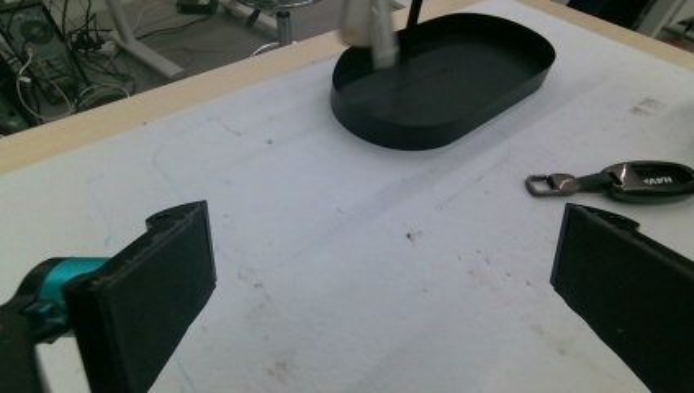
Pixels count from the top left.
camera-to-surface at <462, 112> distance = 15 inches
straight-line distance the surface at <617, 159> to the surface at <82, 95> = 65 inches
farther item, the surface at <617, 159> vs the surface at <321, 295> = The surface at <617, 159>
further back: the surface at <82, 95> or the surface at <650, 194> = The surface at <82, 95>
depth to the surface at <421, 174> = 12 inches
